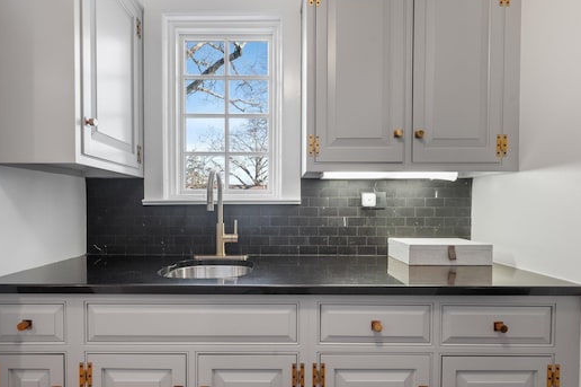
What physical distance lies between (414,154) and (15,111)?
1.64 metres

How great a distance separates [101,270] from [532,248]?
1891mm

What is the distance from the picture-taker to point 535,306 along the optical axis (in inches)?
53.1

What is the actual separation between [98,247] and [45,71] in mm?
1039

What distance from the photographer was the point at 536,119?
1615 millimetres

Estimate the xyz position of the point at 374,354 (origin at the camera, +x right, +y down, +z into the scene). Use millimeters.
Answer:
(310, 598, 1326)

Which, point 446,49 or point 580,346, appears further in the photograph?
point 446,49

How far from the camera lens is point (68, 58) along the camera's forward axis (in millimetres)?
1329

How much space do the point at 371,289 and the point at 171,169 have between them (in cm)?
134

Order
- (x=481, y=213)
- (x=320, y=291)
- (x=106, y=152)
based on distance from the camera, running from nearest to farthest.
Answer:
1. (x=320, y=291)
2. (x=106, y=152)
3. (x=481, y=213)

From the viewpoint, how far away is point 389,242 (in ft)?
6.62

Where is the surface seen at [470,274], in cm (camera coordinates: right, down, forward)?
(75, 34, 153)

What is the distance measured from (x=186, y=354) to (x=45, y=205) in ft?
3.27

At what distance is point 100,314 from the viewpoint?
1.29 meters

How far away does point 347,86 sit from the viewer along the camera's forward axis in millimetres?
1681

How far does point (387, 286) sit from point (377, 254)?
2.55ft

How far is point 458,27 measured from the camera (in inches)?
66.9

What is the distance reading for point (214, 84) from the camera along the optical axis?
2.16m

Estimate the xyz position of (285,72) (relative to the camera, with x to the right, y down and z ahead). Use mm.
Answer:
(-31, -669, 2064)

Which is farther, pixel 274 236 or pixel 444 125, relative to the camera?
pixel 274 236

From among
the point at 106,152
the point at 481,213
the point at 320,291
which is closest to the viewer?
the point at 320,291

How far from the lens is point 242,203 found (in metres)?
2.05
